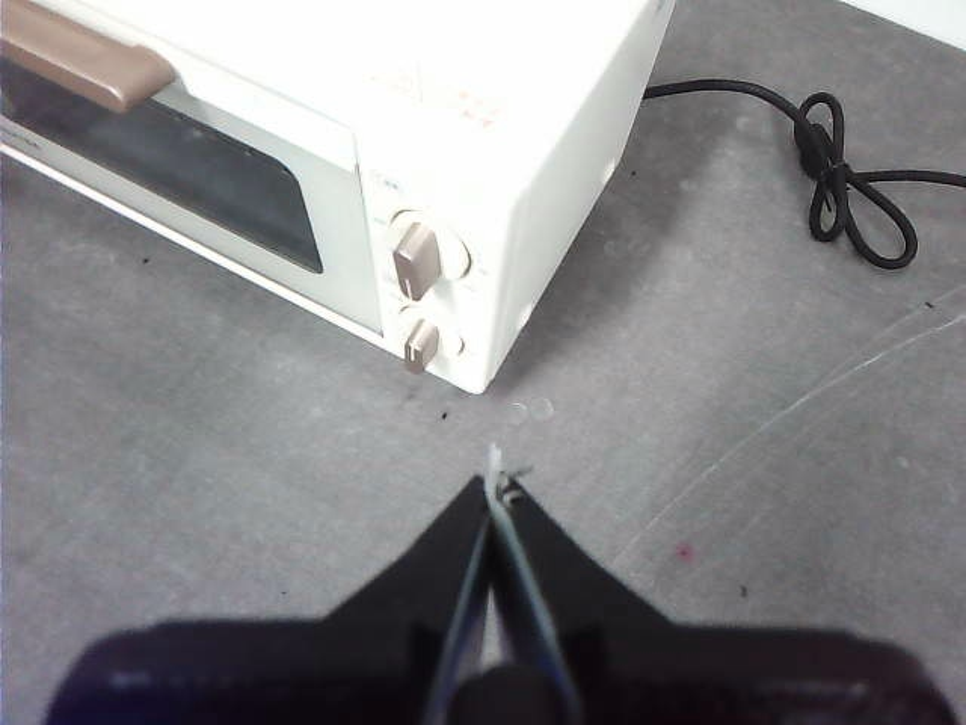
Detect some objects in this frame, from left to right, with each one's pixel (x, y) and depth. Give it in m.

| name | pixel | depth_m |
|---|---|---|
| white toaster oven | [414, 177] | 0.246 |
| black power cord | [821, 153] | 0.483 |

